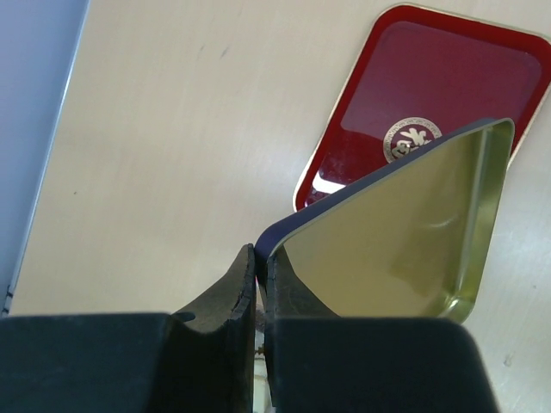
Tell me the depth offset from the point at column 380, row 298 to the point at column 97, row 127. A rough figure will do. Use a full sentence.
Compared with the point at column 380, row 298, the point at column 97, row 127 is farther from the lens by 28 cm.
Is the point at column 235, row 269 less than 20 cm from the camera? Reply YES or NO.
YES
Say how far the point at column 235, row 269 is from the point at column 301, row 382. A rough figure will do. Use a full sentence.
The actual distance between the point at column 235, row 269 and the point at column 301, row 382 is close to 8 cm.
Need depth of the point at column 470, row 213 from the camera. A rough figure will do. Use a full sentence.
The point at column 470, row 213 is at a depth of 24 cm.
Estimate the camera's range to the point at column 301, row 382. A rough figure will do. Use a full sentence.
The point at column 301, row 382 appears at a camera distance of 3 cm.
